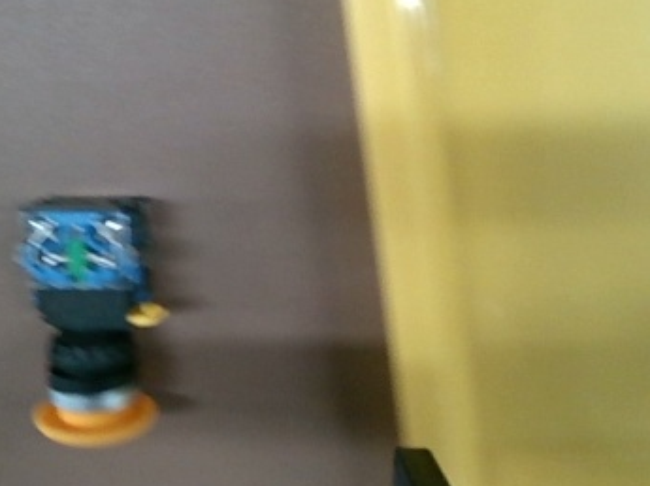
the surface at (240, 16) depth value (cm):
22
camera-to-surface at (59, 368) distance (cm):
23
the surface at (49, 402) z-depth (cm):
24
